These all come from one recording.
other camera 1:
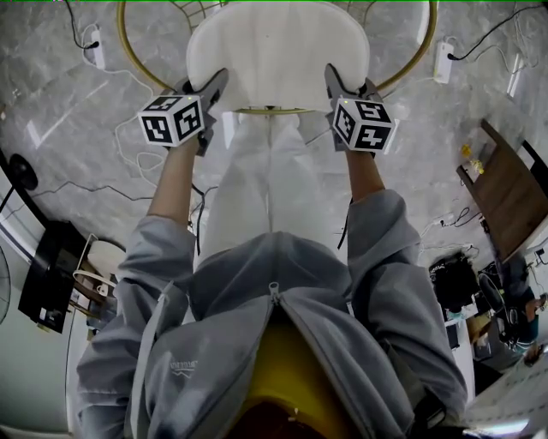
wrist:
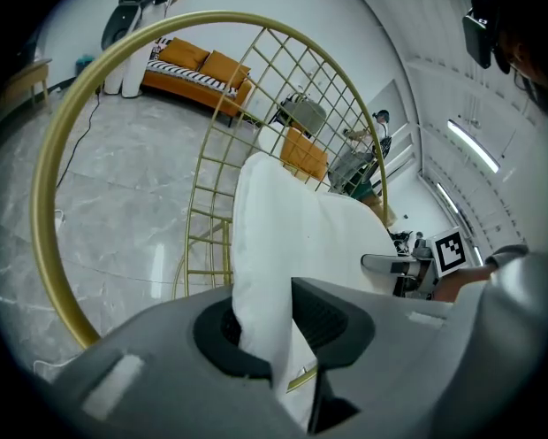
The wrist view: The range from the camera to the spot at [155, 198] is five hundred twenty-seven millimetres.
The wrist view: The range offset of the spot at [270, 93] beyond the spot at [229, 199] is six hundred twenty-two millimetres.
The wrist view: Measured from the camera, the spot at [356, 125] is one thousand nine hundred eighty-eight millimetres away.
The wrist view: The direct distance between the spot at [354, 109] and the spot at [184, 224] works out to two thousand nine hundred twenty millimetres.
